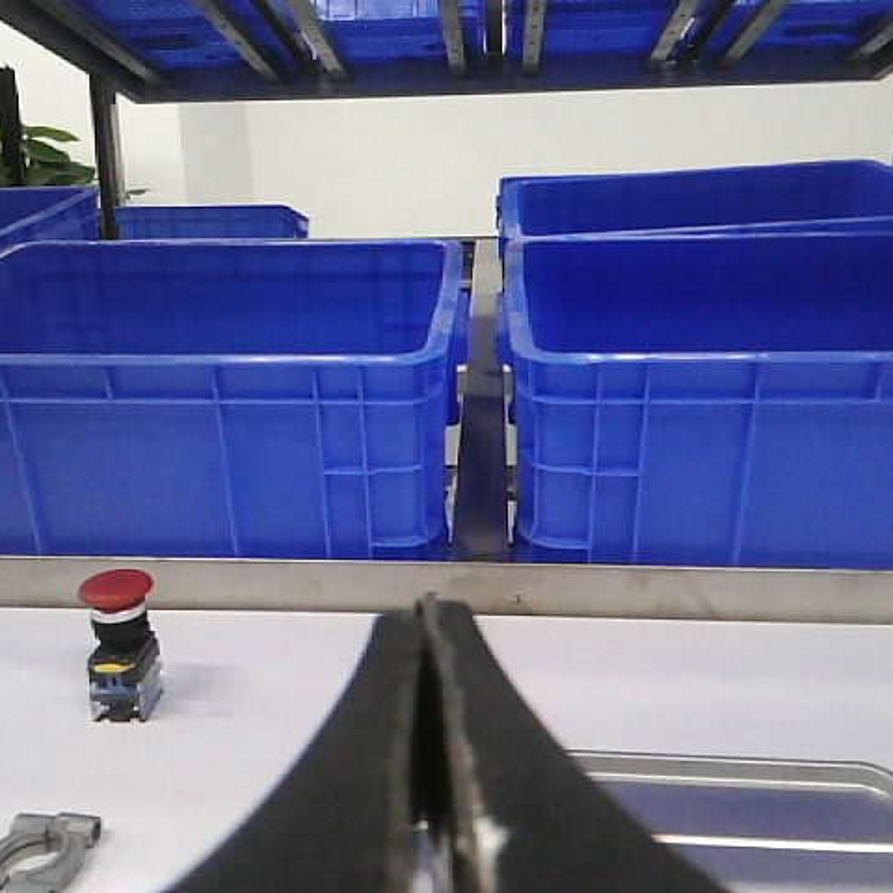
What depth would a depth sensor at the camera report for the tray at x=767, y=821 (cm)? Answer: around 41 cm
You're looking through the wrist camera. How would you move to aim straight at the tray at x=767, y=821 (cm)? Answer: right by 15 cm, down by 24 cm
